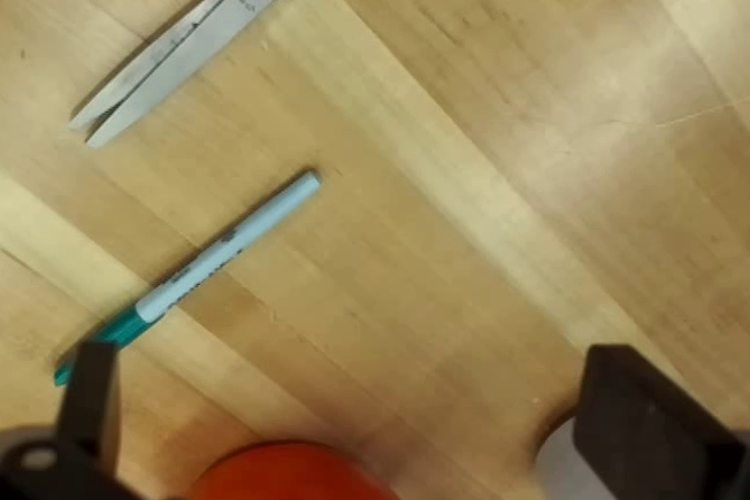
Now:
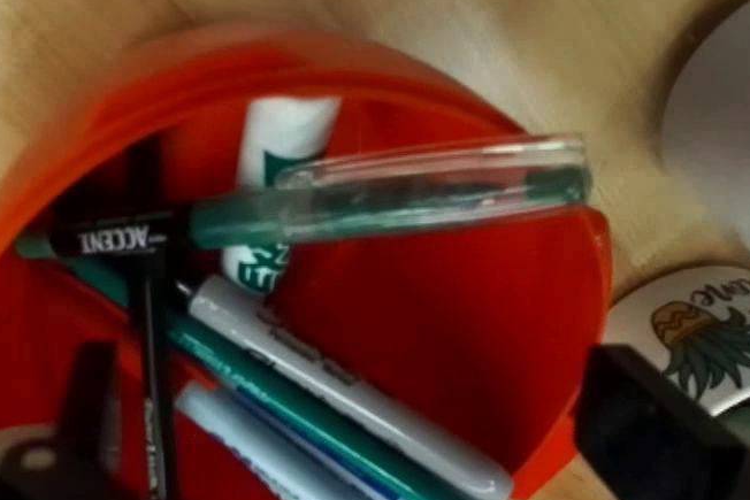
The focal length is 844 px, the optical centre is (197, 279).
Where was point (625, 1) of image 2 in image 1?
[501, 414]
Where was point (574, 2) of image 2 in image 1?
[472, 416]
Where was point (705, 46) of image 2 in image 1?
[550, 437]
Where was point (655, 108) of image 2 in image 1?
[533, 458]
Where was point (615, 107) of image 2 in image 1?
[508, 458]
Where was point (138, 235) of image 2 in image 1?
out of view
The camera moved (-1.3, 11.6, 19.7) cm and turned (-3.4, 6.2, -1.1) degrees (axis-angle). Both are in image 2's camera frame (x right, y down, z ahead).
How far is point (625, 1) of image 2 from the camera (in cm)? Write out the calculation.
Match in image 1: (501, 414)
Lens distortion: small
Corrected for the turn = (501, 414) rotated by (3.4, -6.2, 1.1) degrees = (397, 364)
Parallax in y = 364 - 1 = 363 px
Pixels from centre = 364 - 279 = 85 px
Depth = (focal length × move down - pixels from centre × move ahead) / parallax = (844 × 11.6 - 85 × 19.7) / 363 = (9790.4 - 1674.5) / 363 = 8115.9 / 363 = 22.4 cm
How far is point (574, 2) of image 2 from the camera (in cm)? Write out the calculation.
Match in image 1: (472, 416)
Lens distortion: small
Corrected for the turn = (472, 416) rotated by (3.4, -6.2, 1.1) degrees = (370, 366)
Parallax in y = 366 - 2 = 364 px
Pixels from centre = 366 - 279 = 87 px
Depth = (focal length × move down - pixels from centre × move ahead) / parallax = (844 × 11.6 - 87 × 19.7) / 364 = (9790.4 - 1713.9) / 364 = 8076.5 / 364 = 22.2 cm
